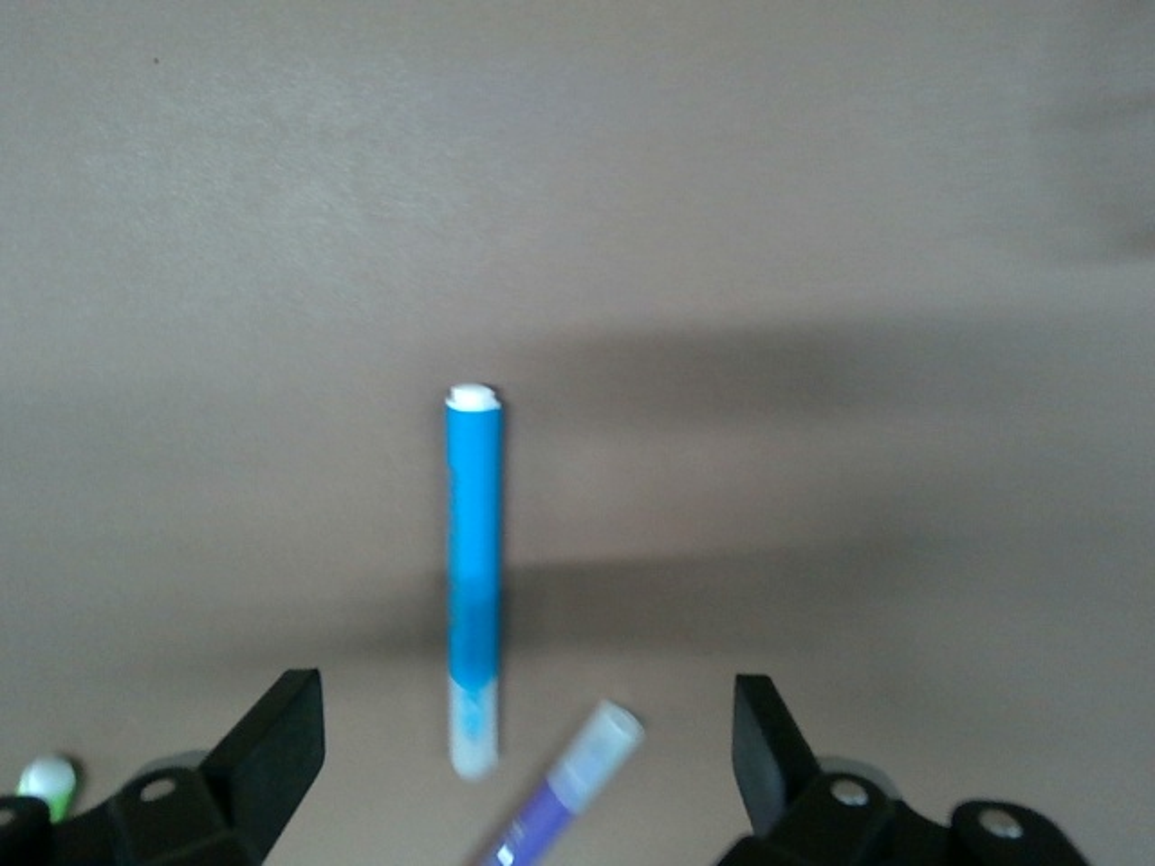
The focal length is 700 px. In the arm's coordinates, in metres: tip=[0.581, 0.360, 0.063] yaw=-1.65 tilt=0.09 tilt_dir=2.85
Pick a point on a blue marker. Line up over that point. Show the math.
Blue marker: at (473, 569)
Going straight down, the gripper lands at: (550, 574)
Gap right in the picture ≈ -0.025 m
Gap up in the picture ≈ 0.006 m
Picture right, in the arm's axes = (cos(yaw), sin(yaw)) = (cos(-1.65), sin(-1.65)) = (-0.079, -0.997)
Picture up, in the arm's axes = (-sin(yaw), cos(yaw)) = (0.997, -0.079)
Move = gap right * picture right + gap up * picture up = -0.025 * (-0.079, -0.997) + 0.006 * (0.997, -0.079) = (0.008, 0.024) m
Goal = tip + move = (0.581, 0.360) + (0.008, 0.024) = (0.589, 0.384) m
Length of the move = sqrt(0.008^2 + 0.024^2) = 0.025 m
Lined up already (within 0.02 m)? 0.025 >= 0.02, so no
